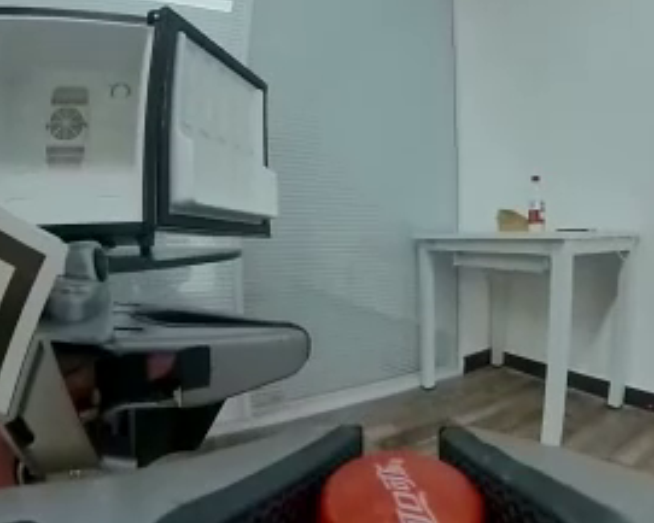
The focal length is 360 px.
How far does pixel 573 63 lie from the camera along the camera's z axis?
130.8 cm

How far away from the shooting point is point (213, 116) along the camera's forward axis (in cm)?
82.2

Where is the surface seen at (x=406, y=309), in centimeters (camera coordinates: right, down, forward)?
(37.5, 23.3, 170.2)

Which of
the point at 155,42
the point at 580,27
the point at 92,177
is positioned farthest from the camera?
the point at 580,27

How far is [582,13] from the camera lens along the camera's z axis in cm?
121.8

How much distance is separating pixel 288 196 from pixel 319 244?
23.5 centimetres

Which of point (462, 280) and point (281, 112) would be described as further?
point (462, 280)

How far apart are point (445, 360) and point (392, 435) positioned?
2.069 ft

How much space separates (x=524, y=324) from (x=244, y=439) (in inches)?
56.96

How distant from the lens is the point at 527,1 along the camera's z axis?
1.490 metres

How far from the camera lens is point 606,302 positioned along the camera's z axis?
1.270 metres

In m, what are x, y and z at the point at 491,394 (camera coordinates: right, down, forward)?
(0.750, 0.636, 1.544)

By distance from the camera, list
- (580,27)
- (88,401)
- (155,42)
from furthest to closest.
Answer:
(580,27)
(155,42)
(88,401)

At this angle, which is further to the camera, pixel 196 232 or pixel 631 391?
pixel 631 391

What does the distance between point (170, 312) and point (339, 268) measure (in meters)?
1.350

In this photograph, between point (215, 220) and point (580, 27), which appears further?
point (580, 27)

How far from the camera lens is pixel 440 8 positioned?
1679mm

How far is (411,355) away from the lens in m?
1.727

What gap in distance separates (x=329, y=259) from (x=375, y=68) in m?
0.906

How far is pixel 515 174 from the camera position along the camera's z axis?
1678 millimetres

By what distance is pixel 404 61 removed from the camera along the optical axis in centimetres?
161.7

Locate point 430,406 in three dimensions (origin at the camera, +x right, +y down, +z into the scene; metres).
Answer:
(0.442, 0.648, 1.511)

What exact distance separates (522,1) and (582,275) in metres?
1.509
